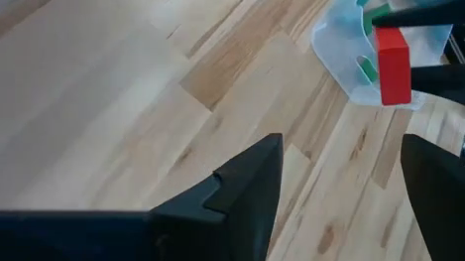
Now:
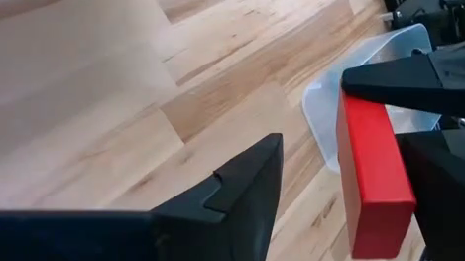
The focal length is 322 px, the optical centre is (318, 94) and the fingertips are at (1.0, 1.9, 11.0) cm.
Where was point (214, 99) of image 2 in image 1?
[227, 62]
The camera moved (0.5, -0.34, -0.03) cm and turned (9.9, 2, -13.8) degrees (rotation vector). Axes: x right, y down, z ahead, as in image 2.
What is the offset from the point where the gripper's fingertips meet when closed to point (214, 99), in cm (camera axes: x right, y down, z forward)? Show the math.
Match in image 1: (227, 62)
Lens distortion: small
With the camera's turn undone = (227, 62) rotated by (-9.9, -2, 13.8) degrees = (219, 95)
Disparity in x = 219 - 214 = 5 px, too small to triangulate
Depth ≈ 29.1 cm
Right of the camera = (x - centre x) · depth / focal length = (214 - 318) · 29.1 / 322 = -9.4 cm
Down from the camera = (y - centre y) · depth / focal length = (99 - 94) · 29.1 / 322 = 0.5 cm
From the fingertips = (right, down, depth) - fingertips = (-9.4, 0.5, 29.1) - (1.0, 1.9, 11.0) = (-10.4, -1.4, 18.1) cm
Between the fingers? no
